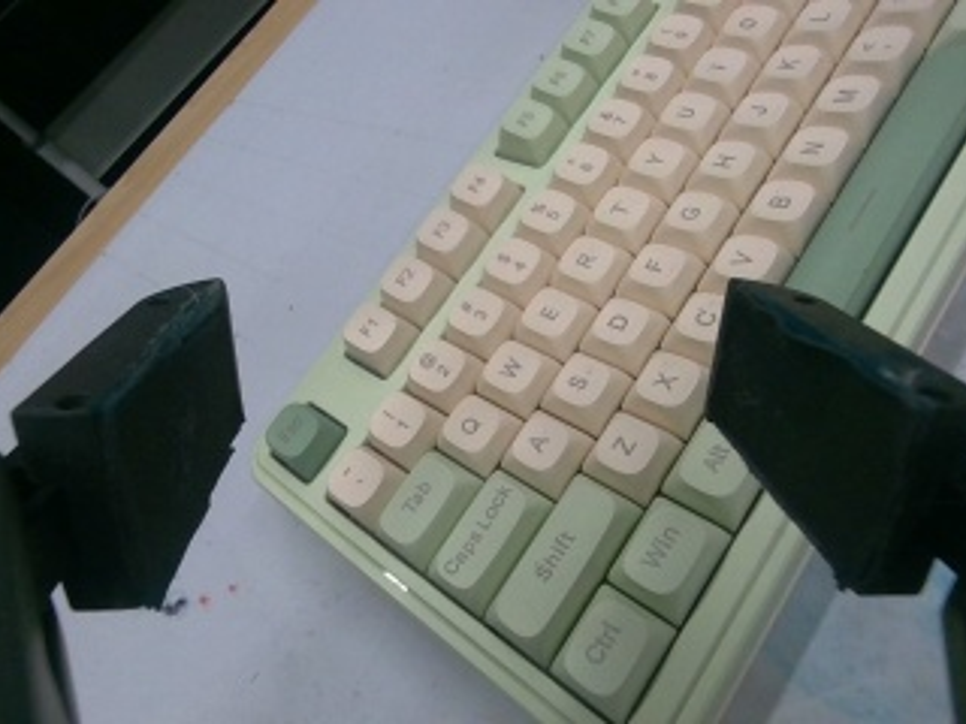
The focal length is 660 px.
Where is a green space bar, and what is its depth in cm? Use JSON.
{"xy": [882, 200], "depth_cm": 15.5}
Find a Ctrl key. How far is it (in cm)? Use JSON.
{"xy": [611, 656], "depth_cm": 13.3}
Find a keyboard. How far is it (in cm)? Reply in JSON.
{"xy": [786, 143], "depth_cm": 18.0}
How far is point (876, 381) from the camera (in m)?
0.073
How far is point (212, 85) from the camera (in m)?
0.461
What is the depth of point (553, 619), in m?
0.141
